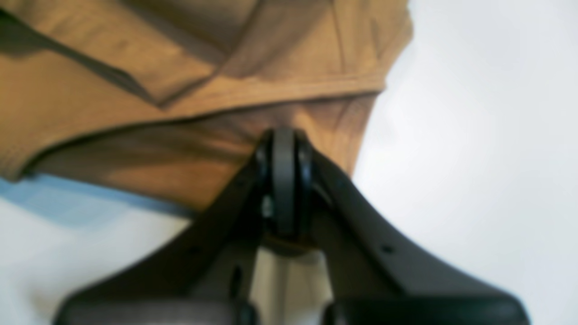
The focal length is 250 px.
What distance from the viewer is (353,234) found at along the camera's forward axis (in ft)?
0.21

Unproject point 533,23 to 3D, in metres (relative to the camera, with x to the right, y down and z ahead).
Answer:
(0.174, -0.100, 0.173)

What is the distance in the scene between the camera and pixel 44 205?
109 millimetres

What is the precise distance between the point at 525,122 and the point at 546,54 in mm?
56

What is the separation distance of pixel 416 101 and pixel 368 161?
0.167 ft

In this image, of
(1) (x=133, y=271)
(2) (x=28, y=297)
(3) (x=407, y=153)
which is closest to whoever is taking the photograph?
(1) (x=133, y=271)

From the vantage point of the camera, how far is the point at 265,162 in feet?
0.32

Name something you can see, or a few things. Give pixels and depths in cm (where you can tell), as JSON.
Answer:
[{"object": "white table", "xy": [474, 135], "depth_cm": 15.4}, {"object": "shirt", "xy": [135, 90]}]

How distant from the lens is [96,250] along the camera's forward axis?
0.11m

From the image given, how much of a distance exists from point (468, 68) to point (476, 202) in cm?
8.6

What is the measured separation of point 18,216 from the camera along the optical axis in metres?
0.11

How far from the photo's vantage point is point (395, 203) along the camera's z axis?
0.14m

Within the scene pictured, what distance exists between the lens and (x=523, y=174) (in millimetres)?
157

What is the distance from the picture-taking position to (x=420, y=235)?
139 mm

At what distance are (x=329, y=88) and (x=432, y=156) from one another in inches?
3.04

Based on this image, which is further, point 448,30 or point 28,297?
point 448,30

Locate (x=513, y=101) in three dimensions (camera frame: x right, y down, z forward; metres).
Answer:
(0.148, -0.041, 0.162)

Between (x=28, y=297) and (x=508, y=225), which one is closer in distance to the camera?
(x=28, y=297)
